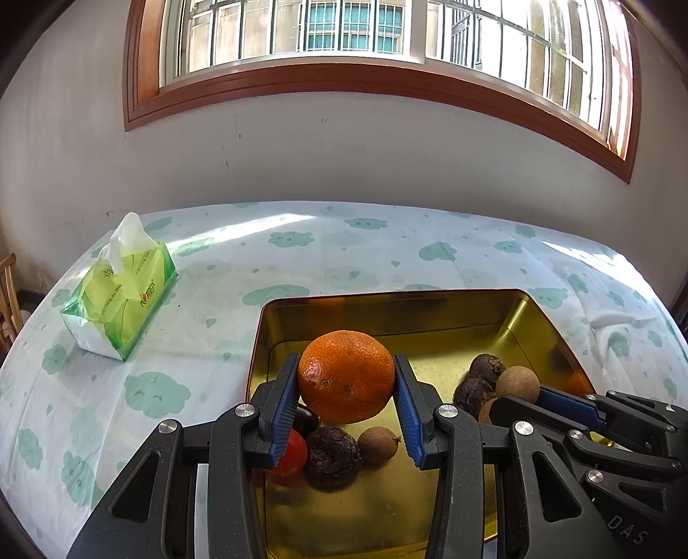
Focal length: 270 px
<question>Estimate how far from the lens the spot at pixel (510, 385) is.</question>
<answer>4.3 inches</answer>
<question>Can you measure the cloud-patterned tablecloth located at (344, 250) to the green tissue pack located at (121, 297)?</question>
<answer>10.6 inches</answer>
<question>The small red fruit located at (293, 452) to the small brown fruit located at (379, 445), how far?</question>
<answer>2.0 inches</answer>
